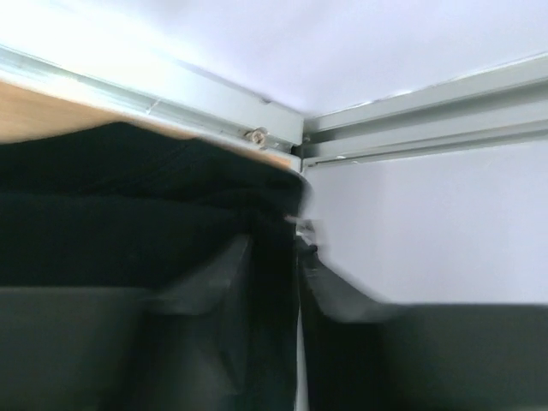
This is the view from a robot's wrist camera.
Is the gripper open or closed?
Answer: It looks closed
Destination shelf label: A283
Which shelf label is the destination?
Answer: Shelf A283
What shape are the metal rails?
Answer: The metal rails are long and straight.
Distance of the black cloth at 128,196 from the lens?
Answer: 13.4 cm.
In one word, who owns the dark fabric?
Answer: Unknown
